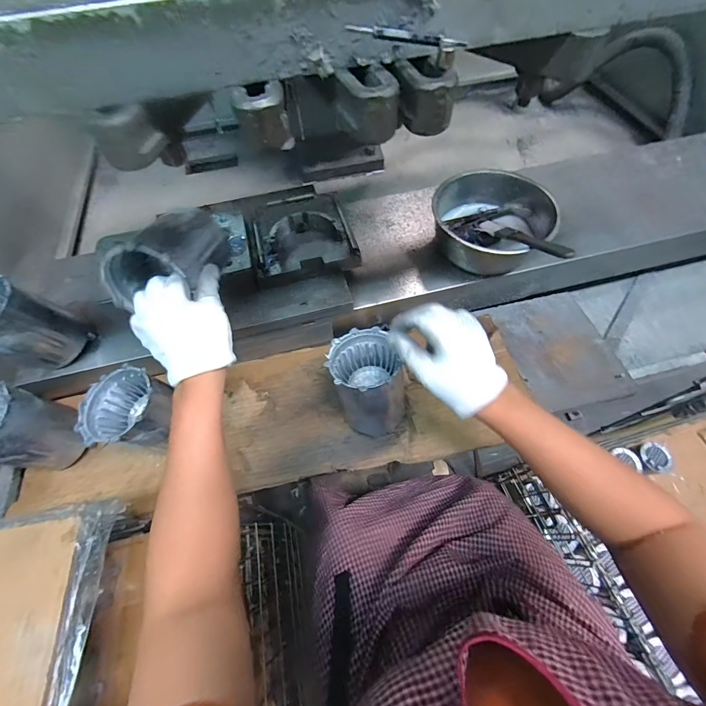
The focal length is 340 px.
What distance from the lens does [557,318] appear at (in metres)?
0.584

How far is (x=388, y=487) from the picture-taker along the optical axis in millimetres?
714

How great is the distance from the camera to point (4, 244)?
0.607 m

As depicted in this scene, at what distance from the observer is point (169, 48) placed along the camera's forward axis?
17.9 centimetres

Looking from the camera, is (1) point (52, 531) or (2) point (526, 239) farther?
(2) point (526, 239)

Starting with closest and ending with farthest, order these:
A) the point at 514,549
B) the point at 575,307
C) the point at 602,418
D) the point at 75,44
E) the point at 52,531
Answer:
1. the point at 75,44
2. the point at 52,531
3. the point at 514,549
4. the point at 575,307
5. the point at 602,418

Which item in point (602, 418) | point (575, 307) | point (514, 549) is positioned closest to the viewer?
point (514, 549)

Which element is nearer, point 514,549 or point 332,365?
point 332,365

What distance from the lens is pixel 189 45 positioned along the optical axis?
180 millimetres

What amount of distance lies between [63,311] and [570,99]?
1.341 meters

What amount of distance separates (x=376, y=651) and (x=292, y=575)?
0.599 metres

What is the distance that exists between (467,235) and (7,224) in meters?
0.814

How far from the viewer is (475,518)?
578 mm

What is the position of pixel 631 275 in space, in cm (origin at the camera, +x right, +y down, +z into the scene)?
(56.3, -15.7, 69.2)

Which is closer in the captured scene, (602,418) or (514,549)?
(514,549)

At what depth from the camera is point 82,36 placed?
168 millimetres

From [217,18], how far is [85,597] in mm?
453

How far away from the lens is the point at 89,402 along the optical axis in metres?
0.420

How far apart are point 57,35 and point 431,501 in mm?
699

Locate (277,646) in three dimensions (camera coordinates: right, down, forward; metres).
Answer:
(-0.176, 0.689, 0.802)

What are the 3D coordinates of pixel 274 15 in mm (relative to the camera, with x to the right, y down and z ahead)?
(-41, -176, 178)

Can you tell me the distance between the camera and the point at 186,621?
26.1 centimetres

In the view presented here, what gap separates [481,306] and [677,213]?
1.302 feet
